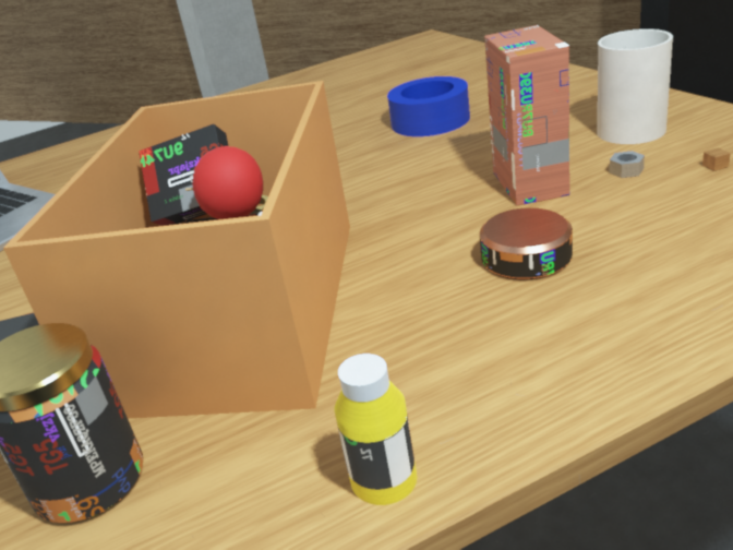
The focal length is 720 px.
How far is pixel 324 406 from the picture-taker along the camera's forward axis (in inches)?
22.33

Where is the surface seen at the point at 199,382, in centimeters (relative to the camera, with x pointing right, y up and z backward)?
(-13.2, -8.5, -56.1)

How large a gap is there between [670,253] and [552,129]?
0.177 m

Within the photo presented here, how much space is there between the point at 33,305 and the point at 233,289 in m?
0.160

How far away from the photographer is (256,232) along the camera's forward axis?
484 mm

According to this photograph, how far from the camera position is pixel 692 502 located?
60.44 inches

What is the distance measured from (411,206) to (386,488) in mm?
430

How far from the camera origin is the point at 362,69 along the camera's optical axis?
1.349 metres

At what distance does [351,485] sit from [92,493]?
0.180 meters

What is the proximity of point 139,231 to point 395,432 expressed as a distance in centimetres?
22.2

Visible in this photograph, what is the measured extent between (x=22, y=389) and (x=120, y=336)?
109mm

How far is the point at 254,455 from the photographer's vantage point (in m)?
0.532

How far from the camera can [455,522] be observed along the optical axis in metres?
0.460

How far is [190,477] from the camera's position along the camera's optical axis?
522mm

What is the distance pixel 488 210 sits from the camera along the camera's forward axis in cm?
80.2

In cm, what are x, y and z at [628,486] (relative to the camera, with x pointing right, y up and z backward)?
(56.6, -45.7, -159.1)

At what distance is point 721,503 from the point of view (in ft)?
4.999

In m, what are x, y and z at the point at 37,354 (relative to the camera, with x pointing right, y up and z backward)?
(-0.220, -0.053, -0.470)
